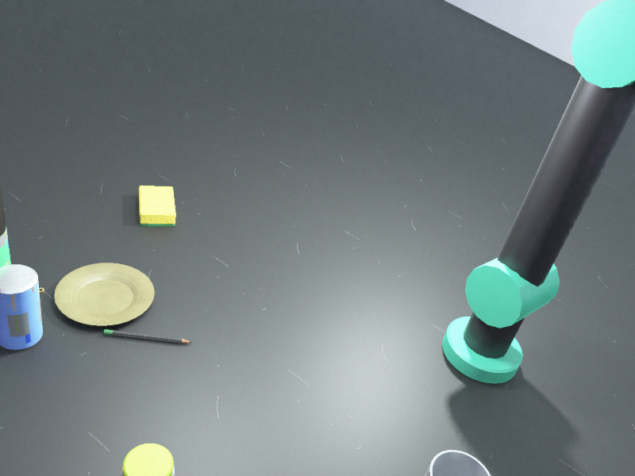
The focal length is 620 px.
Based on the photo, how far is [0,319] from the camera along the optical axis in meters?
0.905

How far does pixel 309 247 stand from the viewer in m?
1.309

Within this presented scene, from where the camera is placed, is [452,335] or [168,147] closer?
[452,335]

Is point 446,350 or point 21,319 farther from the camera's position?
point 446,350

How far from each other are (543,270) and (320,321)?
39.7 centimetres

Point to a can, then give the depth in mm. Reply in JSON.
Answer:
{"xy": [19, 307], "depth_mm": 896}

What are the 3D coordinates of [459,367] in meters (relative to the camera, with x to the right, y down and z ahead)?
(0.250, 0.229, 1.085)

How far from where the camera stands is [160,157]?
149.5 cm

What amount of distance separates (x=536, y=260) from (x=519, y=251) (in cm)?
3.0

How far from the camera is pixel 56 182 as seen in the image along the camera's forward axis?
1.326m

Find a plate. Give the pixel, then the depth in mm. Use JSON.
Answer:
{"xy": [104, 293], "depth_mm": 1074}

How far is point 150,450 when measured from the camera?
740mm

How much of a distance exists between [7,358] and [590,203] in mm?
1508

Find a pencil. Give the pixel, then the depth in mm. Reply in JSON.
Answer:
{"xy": [144, 336], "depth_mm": 1006}

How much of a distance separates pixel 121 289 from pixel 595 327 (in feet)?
3.098

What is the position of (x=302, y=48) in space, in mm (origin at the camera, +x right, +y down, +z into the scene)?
(-59, -723, 2353)

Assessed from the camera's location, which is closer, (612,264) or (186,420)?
(186,420)

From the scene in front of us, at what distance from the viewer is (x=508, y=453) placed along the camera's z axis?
3.162 feet

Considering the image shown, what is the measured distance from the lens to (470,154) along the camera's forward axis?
1856 millimetres

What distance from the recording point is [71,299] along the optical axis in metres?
1.041

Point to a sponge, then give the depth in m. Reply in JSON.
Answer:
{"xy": [156, 206], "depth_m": 1.270}
